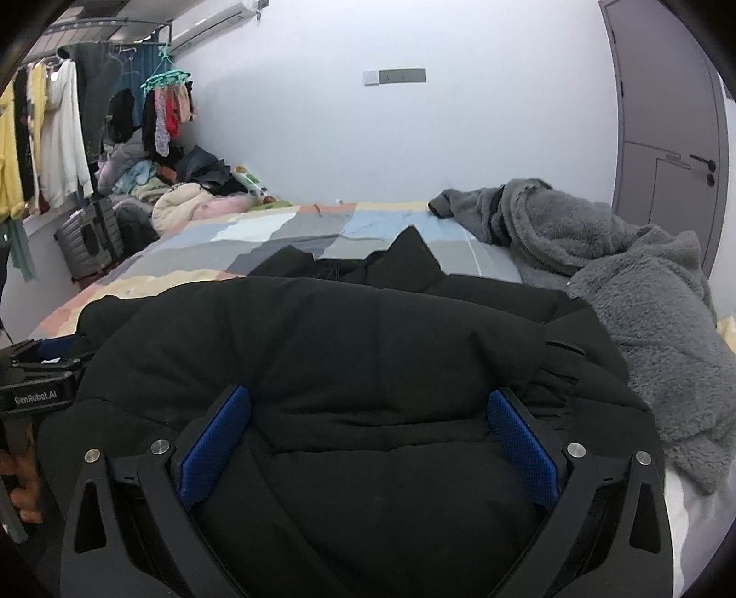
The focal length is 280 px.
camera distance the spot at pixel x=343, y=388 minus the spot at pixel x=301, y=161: -1.394m.
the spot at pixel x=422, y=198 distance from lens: 1.508m.
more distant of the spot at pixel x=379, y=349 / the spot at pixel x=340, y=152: The spot at pixel x=340, y=152.
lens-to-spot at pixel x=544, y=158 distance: 1.189m.
